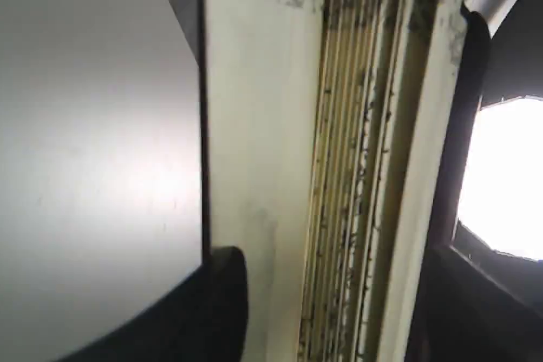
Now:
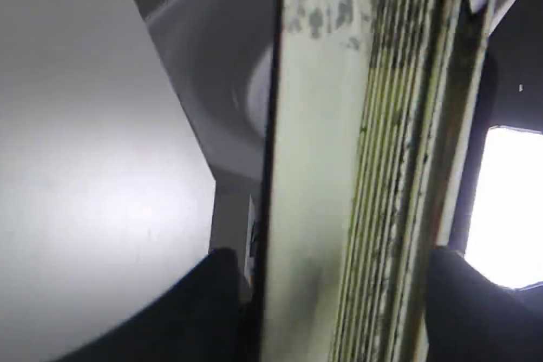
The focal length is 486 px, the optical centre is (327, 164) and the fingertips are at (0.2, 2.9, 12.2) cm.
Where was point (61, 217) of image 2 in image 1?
[88, 182]
